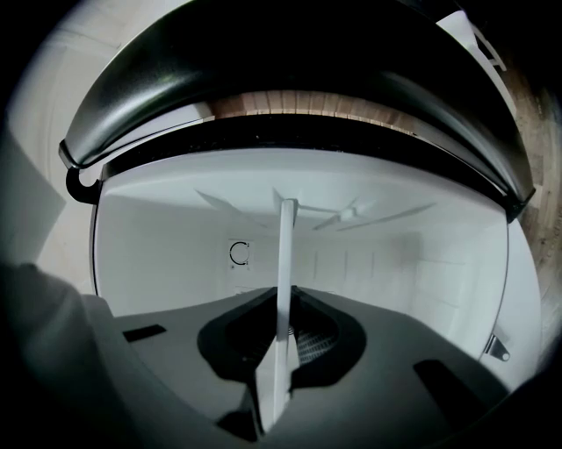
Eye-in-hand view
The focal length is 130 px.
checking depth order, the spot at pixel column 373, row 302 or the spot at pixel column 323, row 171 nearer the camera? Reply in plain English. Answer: The spot at pixel column 323, row 171, I think.
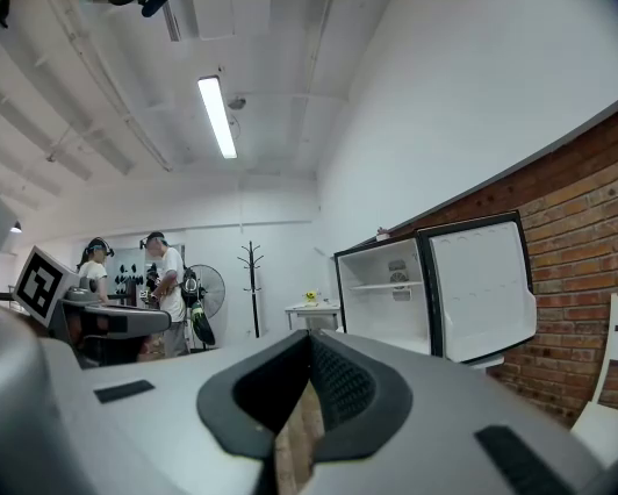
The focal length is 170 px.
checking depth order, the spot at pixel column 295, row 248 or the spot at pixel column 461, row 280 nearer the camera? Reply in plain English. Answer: The spot at pixel column 461, row 280, I think.
